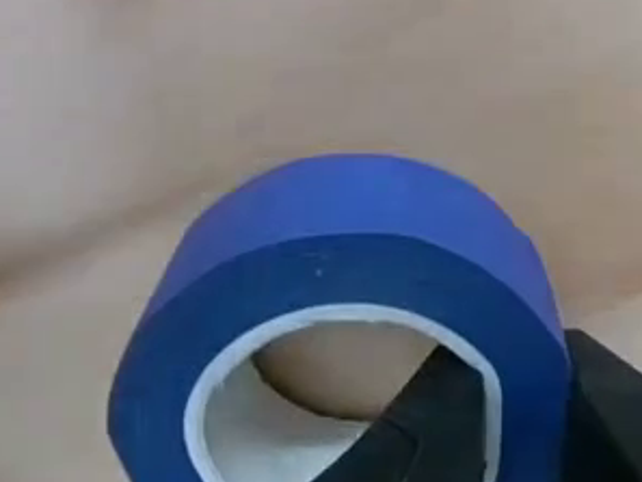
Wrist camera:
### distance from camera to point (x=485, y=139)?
The camera is 11 cm from point (x=485, y=139).

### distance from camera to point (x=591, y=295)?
The camera is 12 cm from point (x=591, y=295).

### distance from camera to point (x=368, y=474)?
The camera is 6 cm from point (x=368, y=474).

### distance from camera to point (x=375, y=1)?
The camera is 10 cm from point (x=375, y=1).

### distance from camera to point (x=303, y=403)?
The camera is 13 cm from point (x=303, y=403).

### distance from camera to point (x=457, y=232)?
The camera is 9 cm from point (x=457, y=232).

